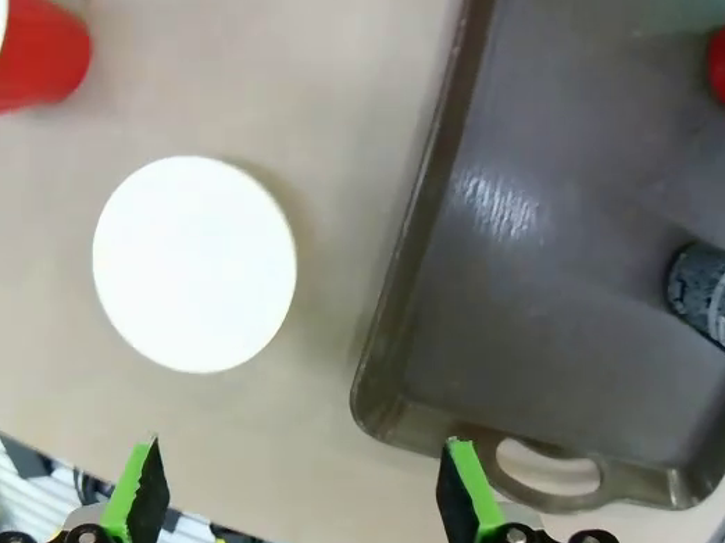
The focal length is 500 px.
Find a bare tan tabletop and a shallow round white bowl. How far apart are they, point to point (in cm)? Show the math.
Bare tan tabletop: pixel (303, 81), depth ≈ 26.0 cm
Shallow round white bowl: pixel (195, 264), depth ≈ 25.0 cm
Offset across the image ≈ 11.8 cm
Depth offset = 26.0 - 25.0 = 1.0 cm
Total distance = √(offset across the image² + depth offset²) = √(11.8² + 1.0²) = 11.8 cm
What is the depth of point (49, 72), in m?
0.237
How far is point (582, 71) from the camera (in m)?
0.223
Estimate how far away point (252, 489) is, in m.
0.351
